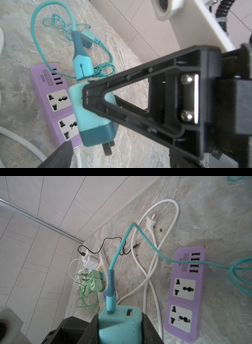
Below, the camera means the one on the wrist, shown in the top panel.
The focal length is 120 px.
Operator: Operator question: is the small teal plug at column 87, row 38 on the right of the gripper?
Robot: No.
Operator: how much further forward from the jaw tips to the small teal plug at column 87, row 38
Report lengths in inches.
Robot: 12.5 inches.
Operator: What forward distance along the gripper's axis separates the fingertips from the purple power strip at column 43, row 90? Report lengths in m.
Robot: 0.121 meters.
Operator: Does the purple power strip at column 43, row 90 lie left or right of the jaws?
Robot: Left.
